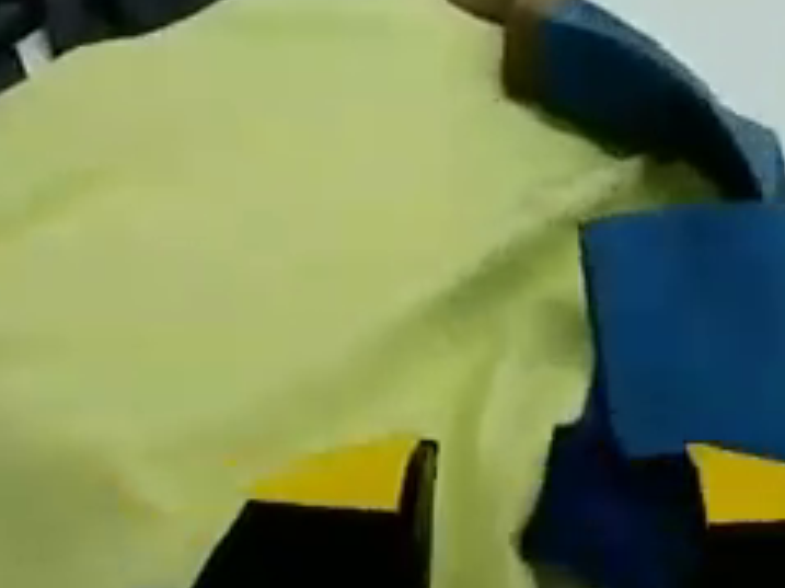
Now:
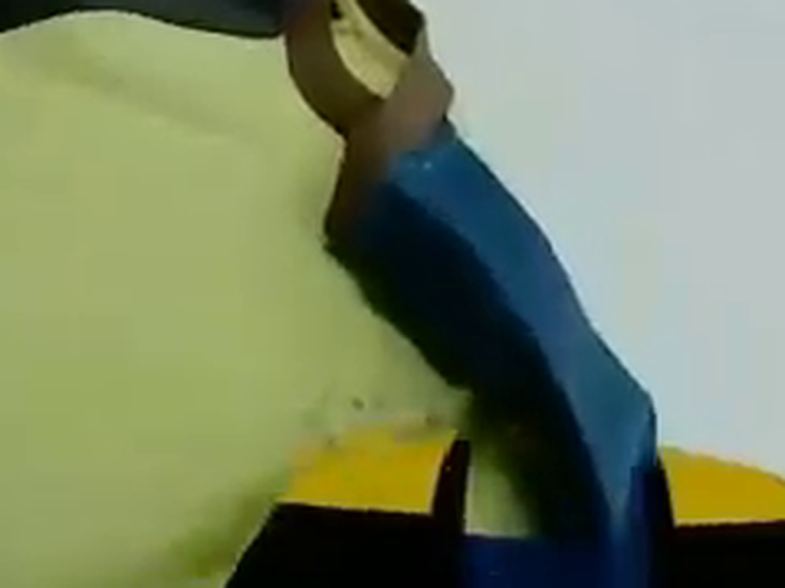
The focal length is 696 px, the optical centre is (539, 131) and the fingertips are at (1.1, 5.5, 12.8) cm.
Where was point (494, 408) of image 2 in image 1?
[671, 156]
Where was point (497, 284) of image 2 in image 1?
[656, 64]
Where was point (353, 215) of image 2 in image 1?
[523, 57]
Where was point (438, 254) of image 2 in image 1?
[596, 61]
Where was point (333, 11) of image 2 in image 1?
out of view
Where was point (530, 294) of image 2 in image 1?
[671, 68]
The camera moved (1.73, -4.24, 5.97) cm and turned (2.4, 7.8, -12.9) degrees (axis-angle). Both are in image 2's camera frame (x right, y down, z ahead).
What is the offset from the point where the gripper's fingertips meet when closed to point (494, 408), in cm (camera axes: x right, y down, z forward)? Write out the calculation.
In image 1: (671, 156)
Lens distortion: too large to triangulate
Estimated depth ≈ 15.9 cm
Right of the camera ≈ -1.1 cm
Down from the camera ≈ 6.7 cm
From the fingertips = (right, down, depth) − fingertips = (-1.1, 6.7, 15.9) − (1.1, 5.5, 12.8) = (-2.2, 1.2, 3.1) cm
If I closed now, would that point be between the fingertips? no
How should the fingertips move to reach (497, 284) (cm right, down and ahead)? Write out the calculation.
In image 1: (656, 64)
Lens distortion: small
Without the rotation = (656, 64) rotated by (-2.4, -7.8, 12.9) degrees = (569, 111)
Parallax in y = 111 − 284 = -173 px
Pixels from centre = 111 − 131 = -20 px
Depth = (focal length × move down − pixels from centre × move ahead) ÷ parallax = (696 × (-4.24) − (-20) × 5.97) ÷ (-173) = (-2951.04 − (-119.4)) ÷ (-173) = -2831.64 ÷ (-173) = 16.4 cm
Right of the camera = (x − centre x) × depth ÷ focal length = (497 − 539) × 16.4 ÷ 696 = -1.0 cm
Down from the camera = (y − centre y) × depth ÷ focal length = (284 − 131) × 16.4 ÷ 696 = 3.6 cm
From the fingertips = (right, down, depth) − fingertips = (-1.0, 3.6, 16.4) − (1.1, 5.5, 12.8) = (-2.1, -1.9, 3.6) cm
If I closed now, would that point be between the fingertips? no
